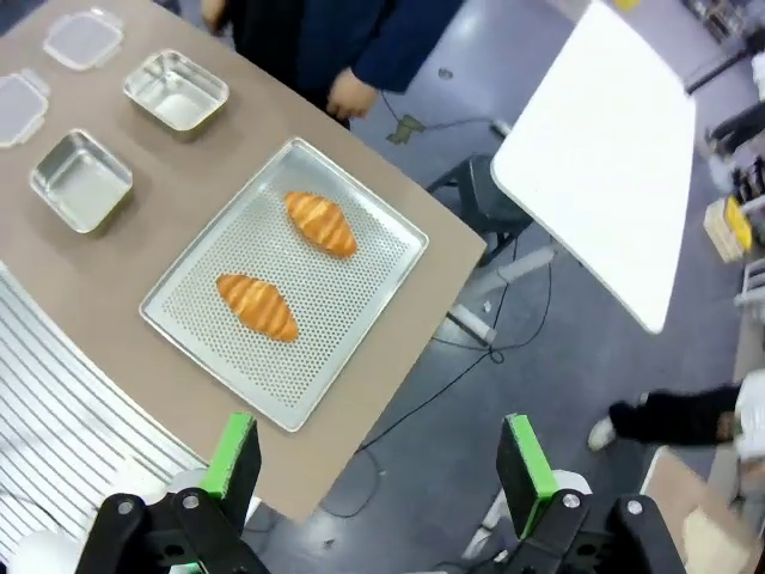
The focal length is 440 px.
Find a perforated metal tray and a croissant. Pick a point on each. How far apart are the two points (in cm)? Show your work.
Perforated metal tray: pixel (336, 298), depth ≈ 69.7 cm
Croissant: pixel (256, 301), depth ≈ 60.9 cm
Difference in the image plane ≈ 10.7 cm
Depth difference = 69.7 − 60.9 = 8.8 cm
Total distance = √(difference in the image plane² + depth difference²) = √(10.7² + 8.8²) = 13.9 cm
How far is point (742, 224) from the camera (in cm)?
236.9
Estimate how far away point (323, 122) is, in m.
0.77
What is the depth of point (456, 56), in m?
2.11
